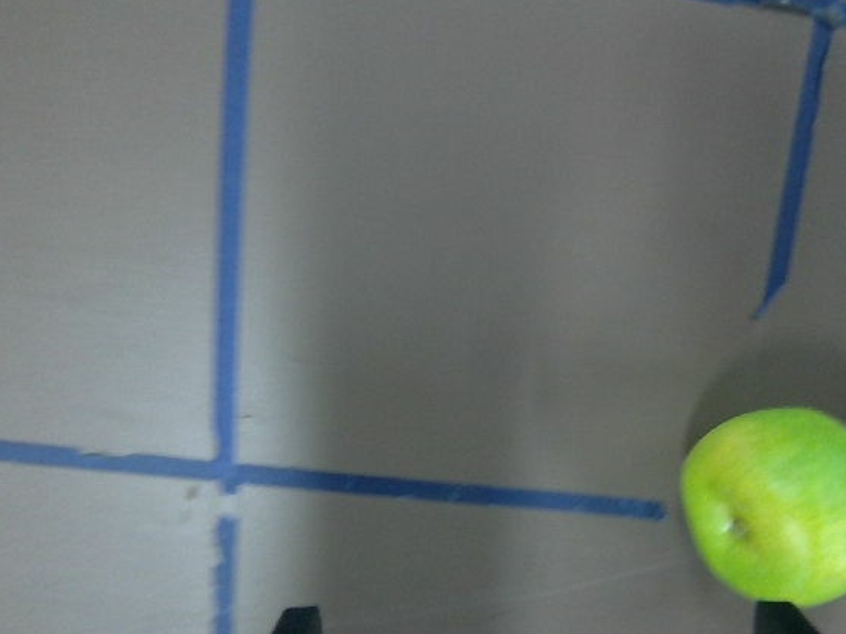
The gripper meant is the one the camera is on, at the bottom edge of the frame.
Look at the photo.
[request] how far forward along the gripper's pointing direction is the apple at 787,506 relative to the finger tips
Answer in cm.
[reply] 13 centimeters
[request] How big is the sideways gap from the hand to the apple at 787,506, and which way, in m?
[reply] 0.11 meters to the right
